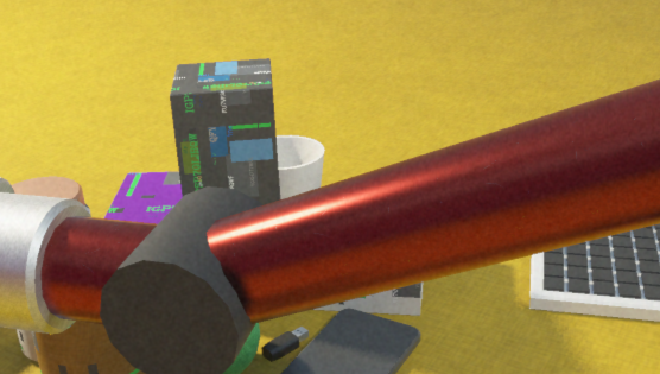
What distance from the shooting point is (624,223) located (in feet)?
1.016

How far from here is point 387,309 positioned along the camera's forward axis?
2.208 feet

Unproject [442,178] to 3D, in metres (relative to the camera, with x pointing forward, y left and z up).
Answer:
(0.328, -0.044, 0.003)

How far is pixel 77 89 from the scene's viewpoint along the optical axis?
1.201 m

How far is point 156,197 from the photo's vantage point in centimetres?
85.0

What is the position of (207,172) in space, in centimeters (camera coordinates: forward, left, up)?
(62.1, 9.1, 1.1)

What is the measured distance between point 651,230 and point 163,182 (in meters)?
0.479

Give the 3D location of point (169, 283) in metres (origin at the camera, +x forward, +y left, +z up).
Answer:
(0.363, 0.070, -0.042)

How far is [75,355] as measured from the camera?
0.526 meters

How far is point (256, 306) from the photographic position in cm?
37.1

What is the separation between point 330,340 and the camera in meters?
0.634

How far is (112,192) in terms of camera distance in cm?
89.3

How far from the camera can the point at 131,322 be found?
37.9 centimetres
